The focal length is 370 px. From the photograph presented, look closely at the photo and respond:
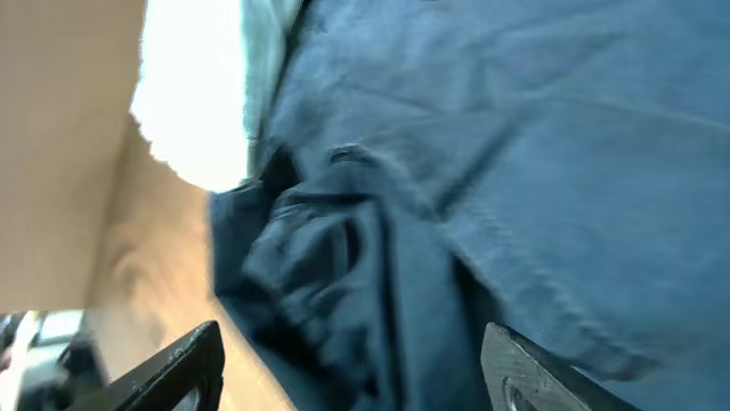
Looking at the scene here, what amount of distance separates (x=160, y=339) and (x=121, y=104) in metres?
0.42

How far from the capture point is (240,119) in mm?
279

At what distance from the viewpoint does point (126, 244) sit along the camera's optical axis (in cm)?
58.6

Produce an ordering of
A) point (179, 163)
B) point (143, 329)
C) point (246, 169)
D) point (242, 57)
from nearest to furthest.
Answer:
point (242, 57), point (246, 169), point (179, 163), point (143, 329)

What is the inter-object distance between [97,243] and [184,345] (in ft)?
2.52

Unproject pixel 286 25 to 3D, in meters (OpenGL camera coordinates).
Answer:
(-0.052, 0.126, -0.259)

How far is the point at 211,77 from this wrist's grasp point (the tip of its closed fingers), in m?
0.28

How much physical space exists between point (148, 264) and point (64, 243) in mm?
272

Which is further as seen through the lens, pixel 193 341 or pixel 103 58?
pixel 103 58

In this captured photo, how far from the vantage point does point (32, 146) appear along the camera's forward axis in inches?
22.89

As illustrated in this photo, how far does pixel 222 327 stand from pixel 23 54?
521 mm

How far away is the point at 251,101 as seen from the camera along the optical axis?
0.28 meters

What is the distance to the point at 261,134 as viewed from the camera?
0.29 metres

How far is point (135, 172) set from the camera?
1.947 feet

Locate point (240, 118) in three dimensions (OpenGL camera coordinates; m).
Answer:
(-0.091, 0.065, -0.279)

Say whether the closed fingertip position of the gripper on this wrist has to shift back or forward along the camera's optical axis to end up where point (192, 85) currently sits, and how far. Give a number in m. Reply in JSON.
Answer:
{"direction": "forward", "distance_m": 0.225}

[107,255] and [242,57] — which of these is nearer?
[242,57]

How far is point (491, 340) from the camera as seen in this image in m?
0.09

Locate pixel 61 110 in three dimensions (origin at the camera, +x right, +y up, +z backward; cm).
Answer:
(-48.3, 15.2, -58.9)

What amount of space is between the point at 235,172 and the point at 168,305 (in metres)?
0.26

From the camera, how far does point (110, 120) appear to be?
63.9cm

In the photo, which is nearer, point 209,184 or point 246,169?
point 246,169

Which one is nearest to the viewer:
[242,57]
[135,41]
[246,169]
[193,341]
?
[193,341]

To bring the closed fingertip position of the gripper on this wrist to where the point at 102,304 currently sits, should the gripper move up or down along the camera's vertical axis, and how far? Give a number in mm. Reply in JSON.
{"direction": "down", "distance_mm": 137}

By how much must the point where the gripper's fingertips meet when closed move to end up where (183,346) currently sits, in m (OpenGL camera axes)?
(-0.036, 0.006, 0.020)

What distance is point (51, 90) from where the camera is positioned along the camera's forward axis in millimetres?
573

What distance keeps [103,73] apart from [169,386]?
0.71 meters
